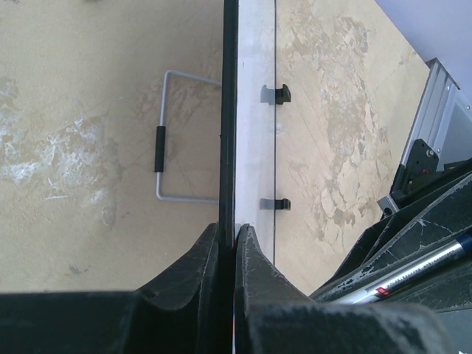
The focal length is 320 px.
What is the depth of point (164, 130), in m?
0.360
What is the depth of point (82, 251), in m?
0.315
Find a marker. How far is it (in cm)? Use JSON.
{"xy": [372, 293], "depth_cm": 15.7}
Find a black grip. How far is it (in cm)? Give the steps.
Position in the image: (161, 130)
Edges: (158, 172), (161, 126)
Span in the image = sqrt((161 - 158)^2 + (172 - 126)^2) = 46 px
True span ≈ 5.2 cm
Distance = focal length * true span / span in the image = 320 * 5.2 / 46 = 36.2 cm
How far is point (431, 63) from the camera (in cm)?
66.4
